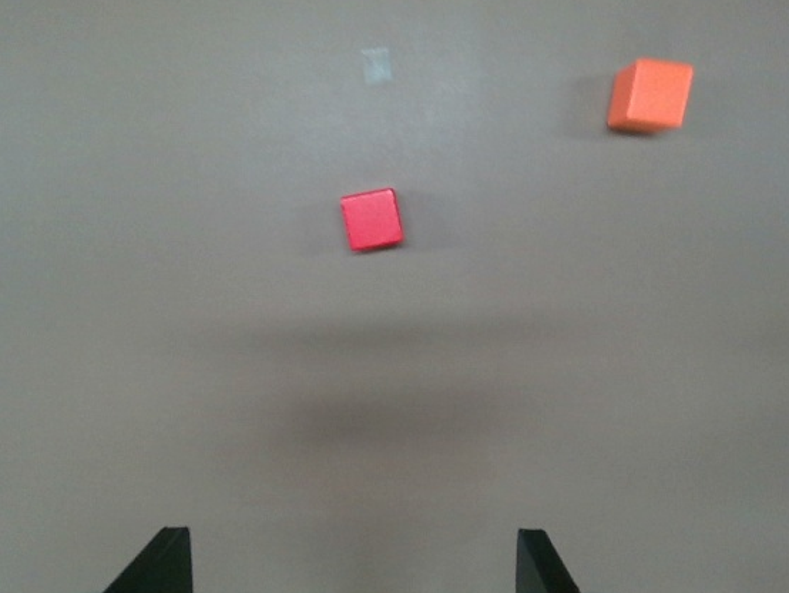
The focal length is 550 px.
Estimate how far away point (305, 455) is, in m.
0.601
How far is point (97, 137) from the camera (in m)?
0.523
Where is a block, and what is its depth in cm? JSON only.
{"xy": [650, 97], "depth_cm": 47.4}
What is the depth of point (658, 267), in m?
0.554
